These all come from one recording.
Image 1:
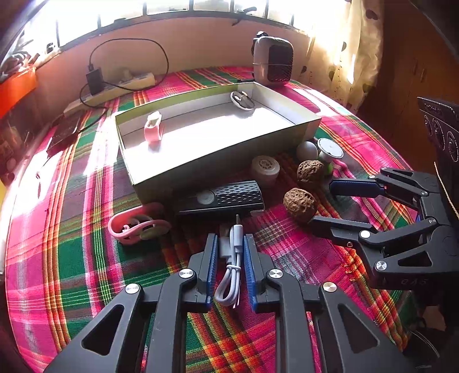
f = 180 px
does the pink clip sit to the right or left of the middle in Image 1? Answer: Left
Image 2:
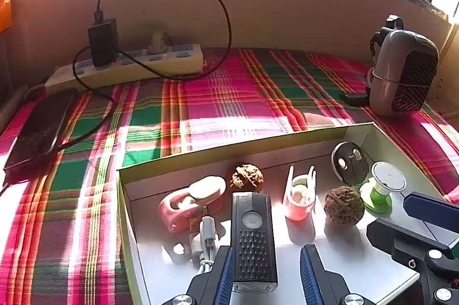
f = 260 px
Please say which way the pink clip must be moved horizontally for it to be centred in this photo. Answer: Left
